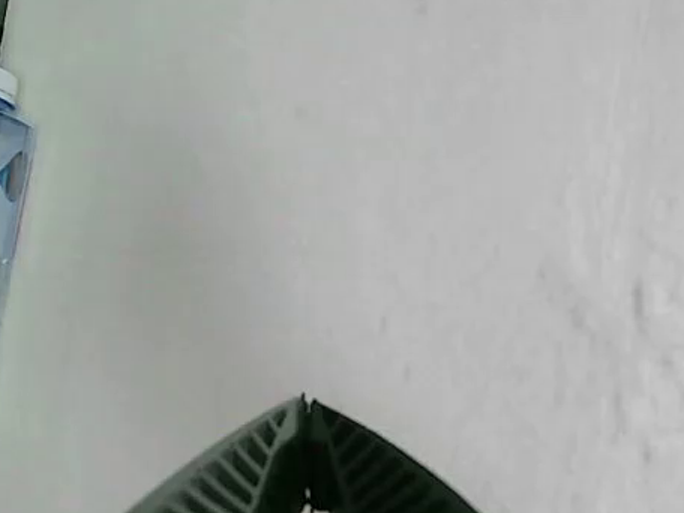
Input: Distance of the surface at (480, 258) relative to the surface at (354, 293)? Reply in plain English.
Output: That's roughly 6.5 cm.
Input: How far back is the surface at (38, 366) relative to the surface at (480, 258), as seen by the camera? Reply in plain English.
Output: 7.8 cm.
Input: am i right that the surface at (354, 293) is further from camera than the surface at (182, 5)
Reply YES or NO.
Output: NO
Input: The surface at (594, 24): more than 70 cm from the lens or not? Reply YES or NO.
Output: NO
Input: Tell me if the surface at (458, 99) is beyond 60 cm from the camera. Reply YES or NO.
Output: NO
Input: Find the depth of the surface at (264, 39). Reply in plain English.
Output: 39.1 cm from the camera.
